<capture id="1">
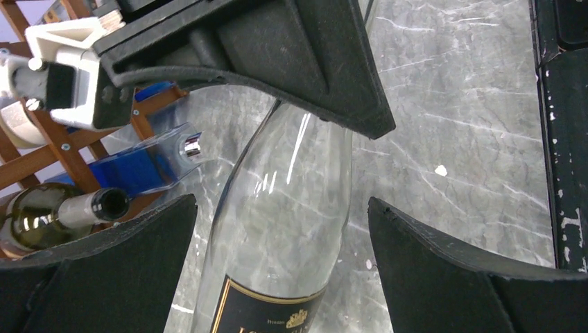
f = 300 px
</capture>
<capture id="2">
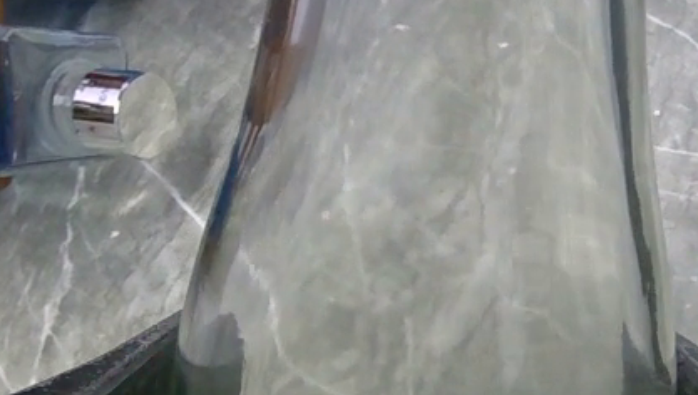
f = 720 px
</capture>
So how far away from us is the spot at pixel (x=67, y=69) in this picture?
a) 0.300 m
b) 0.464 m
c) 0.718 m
a

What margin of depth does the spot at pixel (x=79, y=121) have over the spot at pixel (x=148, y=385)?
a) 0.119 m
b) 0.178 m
b

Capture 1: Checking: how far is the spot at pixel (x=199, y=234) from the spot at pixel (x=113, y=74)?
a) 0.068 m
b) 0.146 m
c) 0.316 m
c

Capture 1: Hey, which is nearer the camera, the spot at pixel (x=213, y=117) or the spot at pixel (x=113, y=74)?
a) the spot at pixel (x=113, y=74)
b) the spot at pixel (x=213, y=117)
a

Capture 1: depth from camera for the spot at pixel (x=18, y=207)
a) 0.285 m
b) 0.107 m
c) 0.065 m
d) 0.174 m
a

